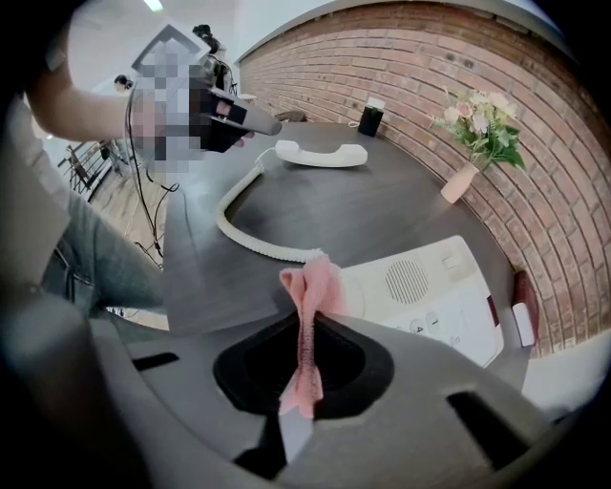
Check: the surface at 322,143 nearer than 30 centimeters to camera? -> No
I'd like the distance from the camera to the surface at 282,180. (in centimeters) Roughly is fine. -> Maybe 25 centimeters.
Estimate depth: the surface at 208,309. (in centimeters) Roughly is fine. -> That's 13 centimeters.
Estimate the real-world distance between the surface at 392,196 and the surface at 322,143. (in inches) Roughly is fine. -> It's about 10 inches.
